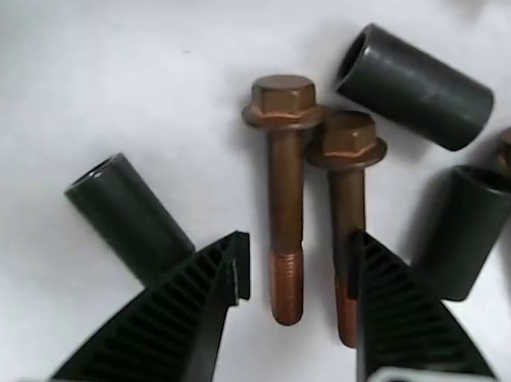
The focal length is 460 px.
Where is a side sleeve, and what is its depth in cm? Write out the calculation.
Pixel: (466, 227)
Endpoints: (435, 219), (492, 247)
Size in pixels = √((492 − 435)² + (247 − 219)²) = 64 px
Actual size ≈ 1.6 cm
Depth = focal length × actual size ÷ size in pixels = 460 × 1.6 ÷ 64 = 11.5 cm
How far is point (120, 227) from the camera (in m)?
0.119
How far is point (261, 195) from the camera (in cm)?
13.3
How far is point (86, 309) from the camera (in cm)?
14.7
